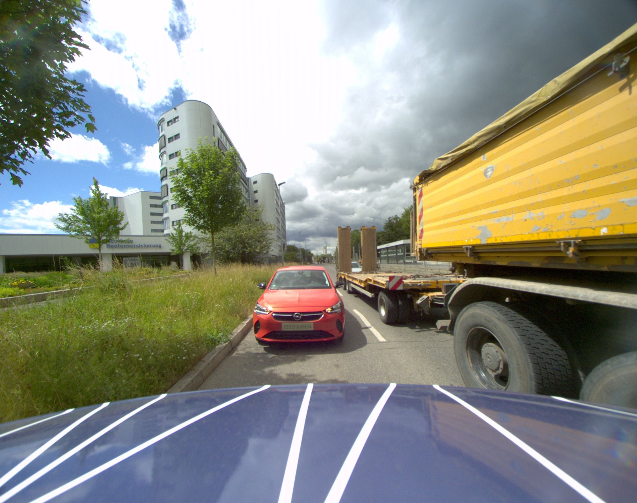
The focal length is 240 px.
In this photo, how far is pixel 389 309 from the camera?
17.4 ft

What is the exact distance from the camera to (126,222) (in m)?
16.6

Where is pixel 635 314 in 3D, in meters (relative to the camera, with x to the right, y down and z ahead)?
(2.00, 0.40, 1.59)

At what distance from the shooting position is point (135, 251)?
110 feet

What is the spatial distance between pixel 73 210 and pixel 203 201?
11736 millimetres

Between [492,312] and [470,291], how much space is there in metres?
0.31

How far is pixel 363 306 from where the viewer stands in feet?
28.5

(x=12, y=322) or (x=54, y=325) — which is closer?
(x=54, y=325)

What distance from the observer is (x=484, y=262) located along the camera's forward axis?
2323 millimetres

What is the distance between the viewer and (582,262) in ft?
4.76

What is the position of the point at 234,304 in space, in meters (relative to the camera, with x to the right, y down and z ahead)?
(-2.35, 1.48, 6.66)

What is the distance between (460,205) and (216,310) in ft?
19.3

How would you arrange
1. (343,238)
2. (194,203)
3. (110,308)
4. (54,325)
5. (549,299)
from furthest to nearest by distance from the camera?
(343,238) > (194,203) > (110,308) > (54,325) > (549,299)

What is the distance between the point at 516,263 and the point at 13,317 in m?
8.42

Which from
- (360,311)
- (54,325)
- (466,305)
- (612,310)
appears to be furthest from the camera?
(360,311)

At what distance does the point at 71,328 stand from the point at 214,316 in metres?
2.58

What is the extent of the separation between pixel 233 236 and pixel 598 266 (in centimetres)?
1946

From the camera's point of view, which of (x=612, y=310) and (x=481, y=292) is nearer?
(x=612, y=310)

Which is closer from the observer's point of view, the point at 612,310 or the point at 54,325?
the point at 612,310

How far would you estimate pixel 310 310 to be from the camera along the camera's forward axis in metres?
4.21

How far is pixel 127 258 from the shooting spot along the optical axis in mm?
39426

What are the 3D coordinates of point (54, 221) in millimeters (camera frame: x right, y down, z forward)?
(-15486, -1728, 13953)

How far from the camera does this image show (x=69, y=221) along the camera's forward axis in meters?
14.6
